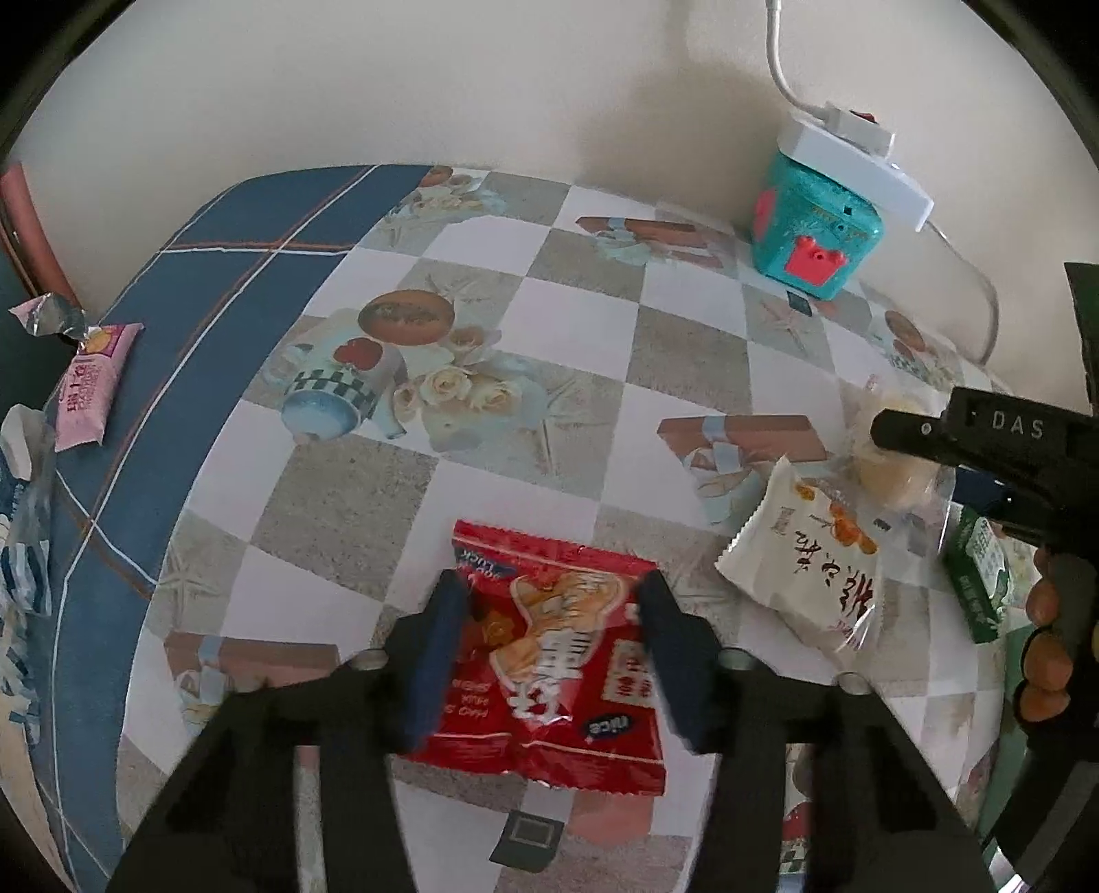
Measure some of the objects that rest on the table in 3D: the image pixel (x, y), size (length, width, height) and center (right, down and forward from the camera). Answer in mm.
1. white snack packet: [802, 555], [81, 57, 20], [110, 50, 144] mm

